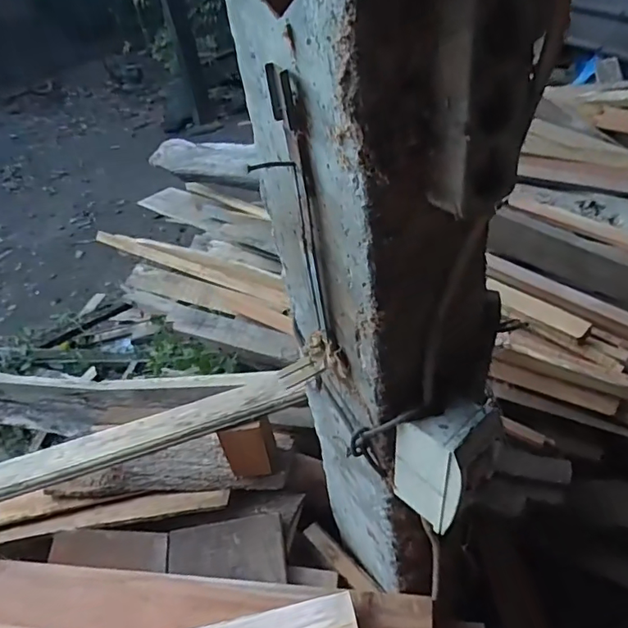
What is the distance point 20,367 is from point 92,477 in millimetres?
854

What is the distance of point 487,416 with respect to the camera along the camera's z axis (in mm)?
482

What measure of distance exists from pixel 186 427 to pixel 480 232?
0.574 meters

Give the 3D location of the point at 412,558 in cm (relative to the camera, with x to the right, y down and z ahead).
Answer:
(13.0, 32.1, 68.6)

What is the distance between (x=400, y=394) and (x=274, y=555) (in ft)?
1.506

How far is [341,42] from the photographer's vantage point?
0.958 feet

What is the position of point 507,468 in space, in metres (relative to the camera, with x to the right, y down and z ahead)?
(0.343, 0.273, 0.925)

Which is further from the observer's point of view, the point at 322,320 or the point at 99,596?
the point at 99,596

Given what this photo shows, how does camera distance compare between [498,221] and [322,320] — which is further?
[498,221]

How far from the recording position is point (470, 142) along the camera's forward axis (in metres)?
0.320

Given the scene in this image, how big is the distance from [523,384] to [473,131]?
691mm

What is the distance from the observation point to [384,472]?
1.837 ft

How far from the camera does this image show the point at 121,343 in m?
1.890

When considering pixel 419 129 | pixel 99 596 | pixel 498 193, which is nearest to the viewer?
pixel 419 129

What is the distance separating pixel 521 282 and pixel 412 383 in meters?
0.599

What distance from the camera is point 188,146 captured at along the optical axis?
1.567 m

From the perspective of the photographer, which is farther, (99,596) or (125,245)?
(125,245)

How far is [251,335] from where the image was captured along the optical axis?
109.8cm

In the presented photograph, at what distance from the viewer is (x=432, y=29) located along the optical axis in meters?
0.295

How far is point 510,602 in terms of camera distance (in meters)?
1.030

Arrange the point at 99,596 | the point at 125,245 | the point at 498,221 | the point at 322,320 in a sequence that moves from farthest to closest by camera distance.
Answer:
the point at 125,245 → the point at 498,221 → the point at 99,596 → the point at 322,320

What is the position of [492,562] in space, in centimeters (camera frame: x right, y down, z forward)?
(35.6, 49.5, 104.5)

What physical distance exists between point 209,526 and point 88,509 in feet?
0.833
